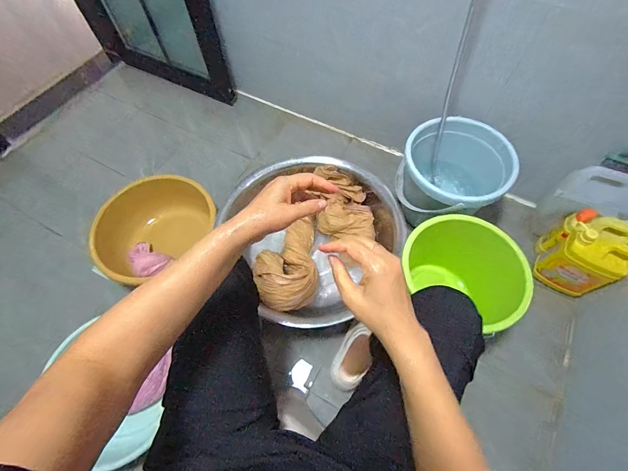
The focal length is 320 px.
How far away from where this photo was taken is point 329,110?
1183 millimetres

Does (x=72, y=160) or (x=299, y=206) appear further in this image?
(x=72, y=160)

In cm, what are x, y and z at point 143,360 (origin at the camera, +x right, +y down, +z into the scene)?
(-17.7, 12.9, 32.7)

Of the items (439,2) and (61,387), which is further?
(439,2)

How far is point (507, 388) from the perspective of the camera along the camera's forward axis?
0.781 m

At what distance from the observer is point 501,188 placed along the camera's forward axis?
2.611ft

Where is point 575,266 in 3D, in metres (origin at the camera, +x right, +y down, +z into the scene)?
(0.656, 0.079, 0.793)

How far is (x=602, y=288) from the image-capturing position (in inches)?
31.44

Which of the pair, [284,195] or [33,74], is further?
[33,74]

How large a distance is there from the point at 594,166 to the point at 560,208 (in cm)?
13.2

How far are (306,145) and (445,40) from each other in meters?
0.539

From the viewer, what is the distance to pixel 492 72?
82.2cm

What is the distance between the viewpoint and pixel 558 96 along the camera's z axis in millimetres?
801

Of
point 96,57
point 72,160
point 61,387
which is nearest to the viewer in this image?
point 61,387

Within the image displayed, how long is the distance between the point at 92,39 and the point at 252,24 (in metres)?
0.702

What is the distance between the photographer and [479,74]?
0.834 metres

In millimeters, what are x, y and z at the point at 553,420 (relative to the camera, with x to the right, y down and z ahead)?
(552, 426, 730)

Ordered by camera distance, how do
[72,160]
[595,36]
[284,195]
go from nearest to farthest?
1. [284,195]
2. [595,36]
3. [72,160]

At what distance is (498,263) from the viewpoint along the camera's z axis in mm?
768

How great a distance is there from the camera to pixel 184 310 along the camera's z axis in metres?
0.353

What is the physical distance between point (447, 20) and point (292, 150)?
1.976 ft

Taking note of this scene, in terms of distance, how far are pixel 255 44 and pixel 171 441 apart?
113.9cm

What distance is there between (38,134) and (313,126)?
1.005m
